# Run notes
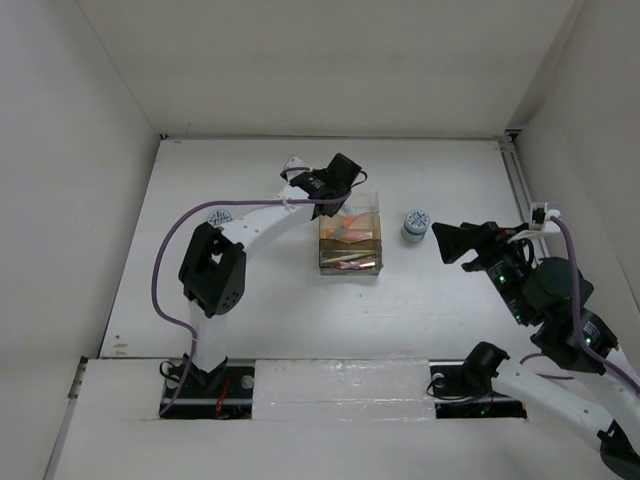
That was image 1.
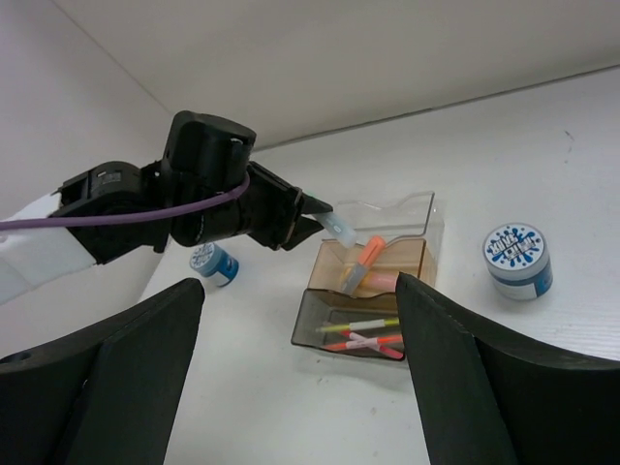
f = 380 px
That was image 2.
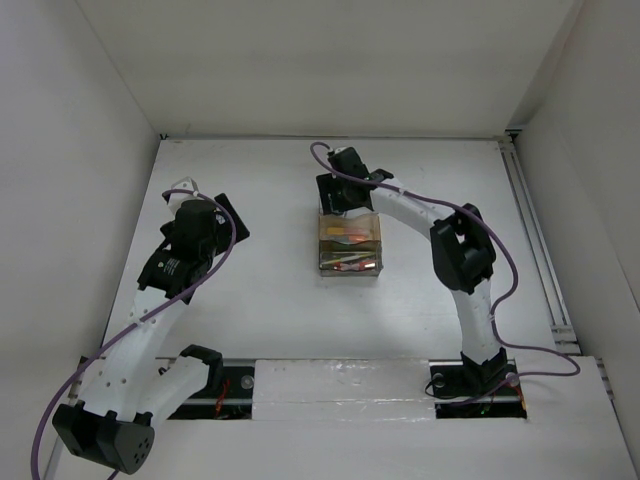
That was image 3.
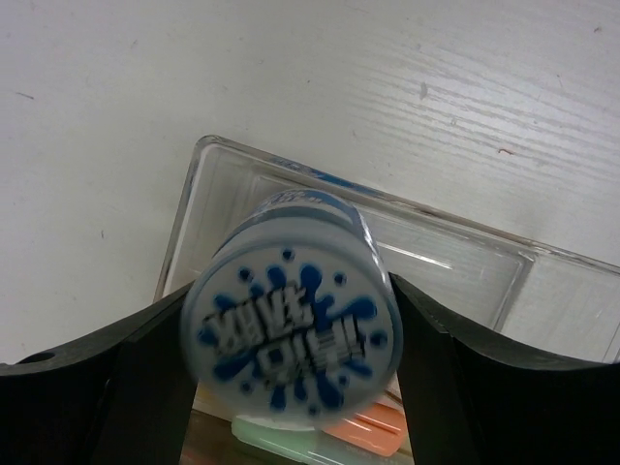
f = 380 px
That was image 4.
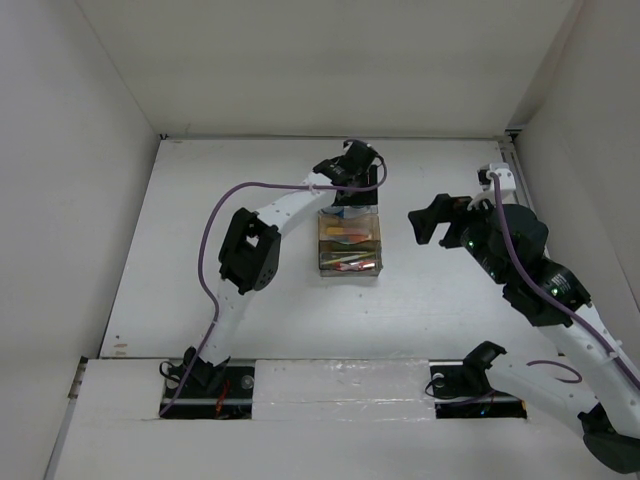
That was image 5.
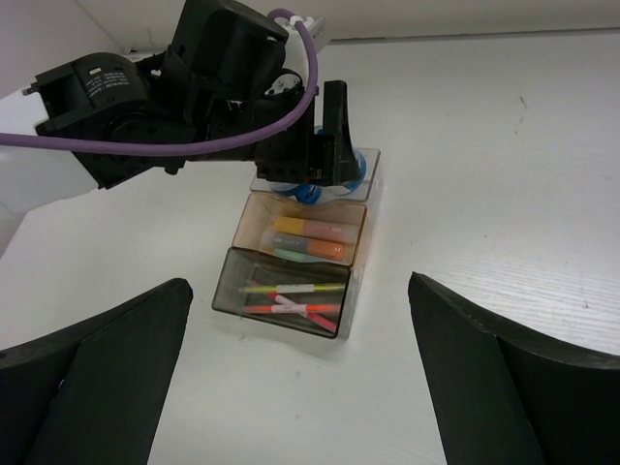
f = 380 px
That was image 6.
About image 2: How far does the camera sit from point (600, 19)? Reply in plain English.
Seen from the camera, point (600, 19) lies at a depth of 53.2 centimeters.
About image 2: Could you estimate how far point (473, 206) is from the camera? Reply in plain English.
In camera coordinates, point (473, 206) has a depth of 55.0 centimeters.
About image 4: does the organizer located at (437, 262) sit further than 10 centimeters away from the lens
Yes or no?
yes
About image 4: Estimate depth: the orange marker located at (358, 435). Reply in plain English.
In camera coordinates, the orange marker located at (358, 435) has a depth of 19.7 centimeters.
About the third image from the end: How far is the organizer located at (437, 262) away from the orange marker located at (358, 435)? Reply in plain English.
Between the organizer located at (437, 262) and the orange marker located at (358, 435), the distance is 9.8 centimeters.
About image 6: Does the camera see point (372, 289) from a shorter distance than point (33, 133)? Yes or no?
no
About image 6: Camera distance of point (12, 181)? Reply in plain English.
The camera sees point (12, 181) at a depth of 22.9 centimeters.
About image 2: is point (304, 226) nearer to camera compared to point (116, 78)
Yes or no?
yes
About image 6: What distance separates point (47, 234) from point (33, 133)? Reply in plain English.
The real-world distance between point (47, 234) and point (33, 133) is approximately 56.6 centimeters.
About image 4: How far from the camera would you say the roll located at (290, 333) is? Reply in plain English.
The camera is separated from the roll located at (290, 333) by 9.7 centimeters.
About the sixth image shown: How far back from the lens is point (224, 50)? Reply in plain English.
Point (224, 50) appears at a camera distance of 25.2 centimeters.
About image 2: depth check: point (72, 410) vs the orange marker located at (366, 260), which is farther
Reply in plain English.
Between the orange marker located at (366, 260) and point (72, 410), the one that lies farther from the camera is the orange marker located at (366, 260).
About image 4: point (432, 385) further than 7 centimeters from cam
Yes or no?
yes
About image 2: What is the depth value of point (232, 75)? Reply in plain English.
The camera is separated from point (232, 75) by 84.2 centimeters.
